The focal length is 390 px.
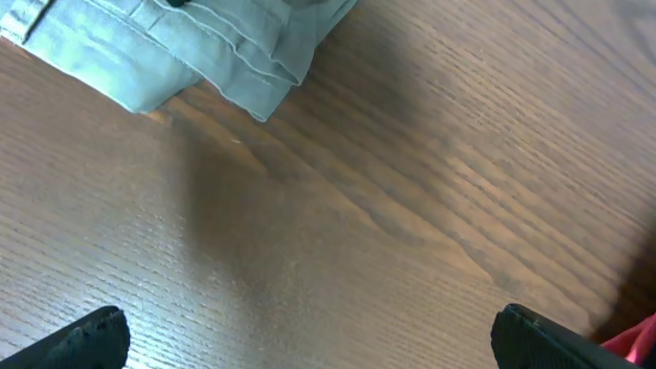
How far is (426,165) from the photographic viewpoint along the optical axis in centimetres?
25.3

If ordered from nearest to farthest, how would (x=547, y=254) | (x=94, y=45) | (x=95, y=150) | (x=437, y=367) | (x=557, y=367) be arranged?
(x=557, y=367), (x=94, y=45), (x=95, y=150), (x=437, y=367), (x=547, y=254)

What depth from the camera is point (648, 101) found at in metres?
0.318

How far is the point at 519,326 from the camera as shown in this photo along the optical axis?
0.280 ft

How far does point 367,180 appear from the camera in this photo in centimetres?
24.0

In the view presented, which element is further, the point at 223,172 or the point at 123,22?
the point at 223,172

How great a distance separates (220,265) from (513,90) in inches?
9.08

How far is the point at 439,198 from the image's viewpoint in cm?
25.2

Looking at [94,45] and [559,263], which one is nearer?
[94,45]

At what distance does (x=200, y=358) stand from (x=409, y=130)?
18.1cm

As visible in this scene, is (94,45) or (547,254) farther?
(547,254)

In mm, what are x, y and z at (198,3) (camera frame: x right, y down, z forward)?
(-61, -85, 181)

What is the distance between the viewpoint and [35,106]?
193mm

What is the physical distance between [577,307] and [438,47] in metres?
0.202

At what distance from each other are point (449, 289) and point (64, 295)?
21.4cm

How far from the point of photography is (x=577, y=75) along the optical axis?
30.1 cm

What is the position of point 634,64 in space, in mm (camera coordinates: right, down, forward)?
(245, -96, 320)

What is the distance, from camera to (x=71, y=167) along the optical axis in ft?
0.637

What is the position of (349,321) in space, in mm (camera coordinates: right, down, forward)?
(12, 79, 225)

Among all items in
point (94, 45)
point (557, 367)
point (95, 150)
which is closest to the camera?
point (557, 367)

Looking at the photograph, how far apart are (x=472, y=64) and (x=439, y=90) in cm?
3.5

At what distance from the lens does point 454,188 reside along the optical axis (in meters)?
0.257

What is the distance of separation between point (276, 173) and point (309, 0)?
97 millimetres
